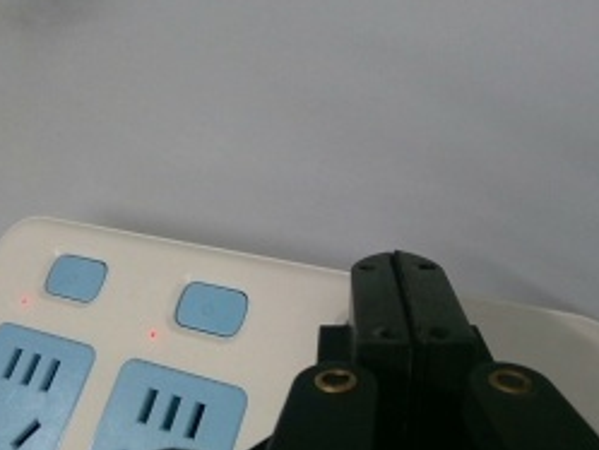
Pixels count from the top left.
In the real world, how wide is the blue button @ [212, 304]?
10 millimeters, roughly.
Range to the blue button @ [212, 304]?
123 millimeters from the camera.
